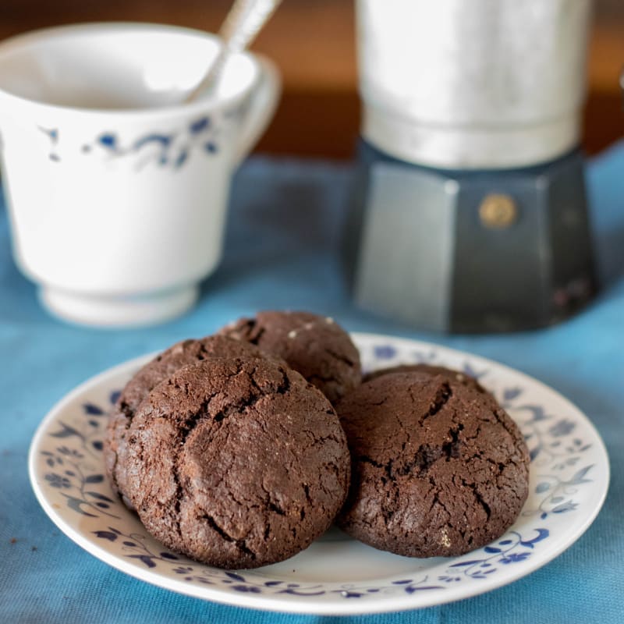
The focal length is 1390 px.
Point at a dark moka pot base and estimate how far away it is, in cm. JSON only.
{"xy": [469, 242], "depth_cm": 51.9}
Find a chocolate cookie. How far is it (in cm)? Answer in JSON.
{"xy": [236, 462], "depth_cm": 36.9}
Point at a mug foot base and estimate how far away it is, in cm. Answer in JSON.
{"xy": [118, 307], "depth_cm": 53.3}
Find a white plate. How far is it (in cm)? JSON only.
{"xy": [333, 552], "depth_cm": 39.0}
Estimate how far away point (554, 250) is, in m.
0.53
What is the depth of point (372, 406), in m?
0.40
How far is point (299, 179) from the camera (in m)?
0.67
